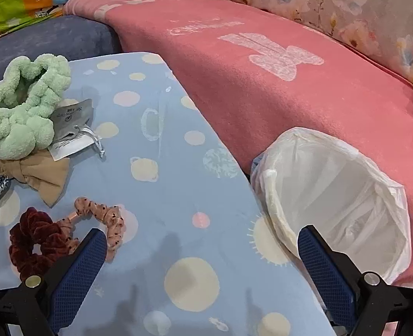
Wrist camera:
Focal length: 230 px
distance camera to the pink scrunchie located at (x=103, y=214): 22.1 centimetres
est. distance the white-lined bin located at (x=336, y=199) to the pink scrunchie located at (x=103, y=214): 39.4 centimetres
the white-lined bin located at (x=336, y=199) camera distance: 40.0 centimetres
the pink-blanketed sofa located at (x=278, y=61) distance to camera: 47.8 centimetres
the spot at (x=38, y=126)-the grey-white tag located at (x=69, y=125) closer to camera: the spot at (x=38, y=126)
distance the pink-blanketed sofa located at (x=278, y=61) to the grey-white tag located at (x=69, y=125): 44.2 centimetres
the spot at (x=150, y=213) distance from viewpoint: 24.5 centimetres
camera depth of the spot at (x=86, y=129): 27.5 centimetres
